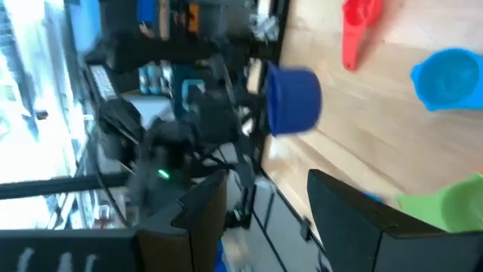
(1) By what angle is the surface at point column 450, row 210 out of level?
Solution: 71 deg
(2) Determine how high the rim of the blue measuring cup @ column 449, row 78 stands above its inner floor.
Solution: 26mm
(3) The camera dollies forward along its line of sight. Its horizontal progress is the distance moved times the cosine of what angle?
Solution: 22 deg
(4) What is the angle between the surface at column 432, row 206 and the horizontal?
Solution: 12 deg
